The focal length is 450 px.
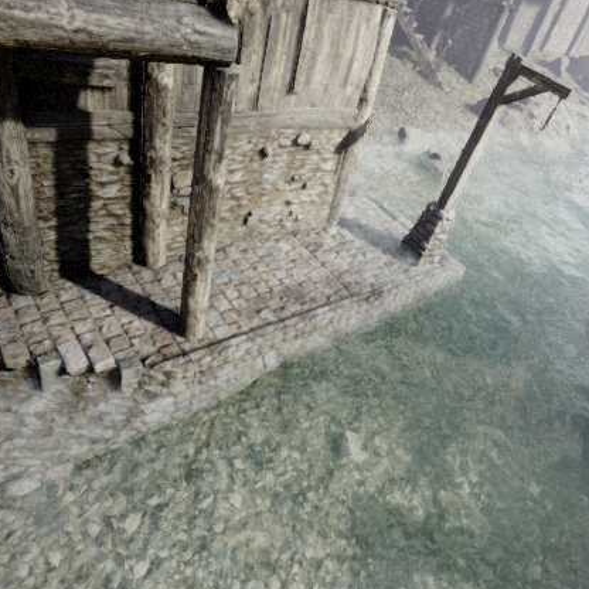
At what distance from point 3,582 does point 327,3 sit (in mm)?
9956

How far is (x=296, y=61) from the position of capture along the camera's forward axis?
824cm

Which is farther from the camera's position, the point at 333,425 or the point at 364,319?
the point at 364,319

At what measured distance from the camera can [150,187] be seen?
7955mm

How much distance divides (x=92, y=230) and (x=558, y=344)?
38.1 ft

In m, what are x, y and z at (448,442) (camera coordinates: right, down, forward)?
(3.12, 2.97, 8.93)

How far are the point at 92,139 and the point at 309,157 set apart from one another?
460 centimetres

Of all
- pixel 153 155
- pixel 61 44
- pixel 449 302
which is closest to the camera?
pixel 61 44

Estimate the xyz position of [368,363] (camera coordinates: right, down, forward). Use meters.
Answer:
(1.69, 1.53, 10.00)

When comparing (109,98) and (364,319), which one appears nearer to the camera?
(109,98)

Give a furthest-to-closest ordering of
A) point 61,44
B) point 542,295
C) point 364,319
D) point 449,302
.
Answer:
point 542,295 > point 449,302 > point 364,319 > point 61,44

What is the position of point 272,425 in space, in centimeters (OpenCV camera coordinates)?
(-37, 242, 848)

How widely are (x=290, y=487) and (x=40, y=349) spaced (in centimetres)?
454

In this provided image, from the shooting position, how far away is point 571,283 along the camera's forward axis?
14076 millimetres

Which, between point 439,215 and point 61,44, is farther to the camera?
point 439,215

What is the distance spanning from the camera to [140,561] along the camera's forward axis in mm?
6591

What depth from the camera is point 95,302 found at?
8.21 m

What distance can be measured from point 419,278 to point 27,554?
8.99 meters

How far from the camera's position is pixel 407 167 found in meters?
16.0

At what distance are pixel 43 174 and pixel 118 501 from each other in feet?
16.5

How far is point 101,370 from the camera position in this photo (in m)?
7.26

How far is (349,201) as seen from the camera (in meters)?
13.3

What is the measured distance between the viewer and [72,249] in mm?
8235
